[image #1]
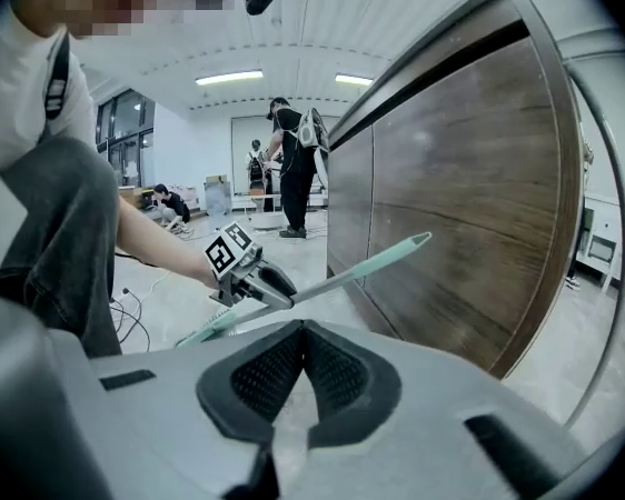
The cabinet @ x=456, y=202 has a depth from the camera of 0.6 feet.
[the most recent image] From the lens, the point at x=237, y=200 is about 14.0 feet away.
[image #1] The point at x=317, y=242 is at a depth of 5.5 feet.
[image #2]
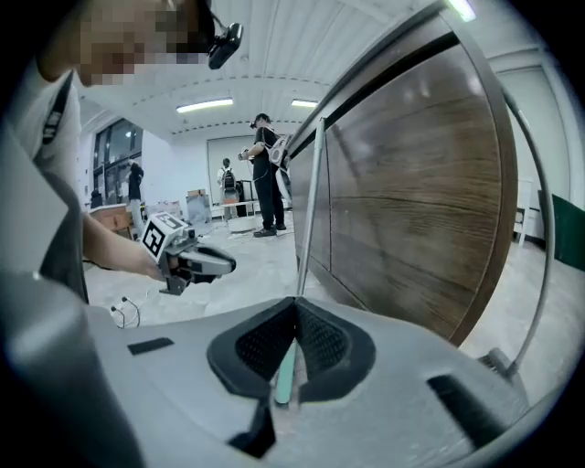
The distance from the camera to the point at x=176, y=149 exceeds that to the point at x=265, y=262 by 7.5 feet.
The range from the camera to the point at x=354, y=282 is 1.1 feet.
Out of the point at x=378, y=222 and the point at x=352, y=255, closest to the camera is the point at x=378, y=222.
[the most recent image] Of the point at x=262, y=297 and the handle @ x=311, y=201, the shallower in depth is the handle @ x=311, y=201.
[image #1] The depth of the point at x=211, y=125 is 11.3 feet.
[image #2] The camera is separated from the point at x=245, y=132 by 12.5 feet.
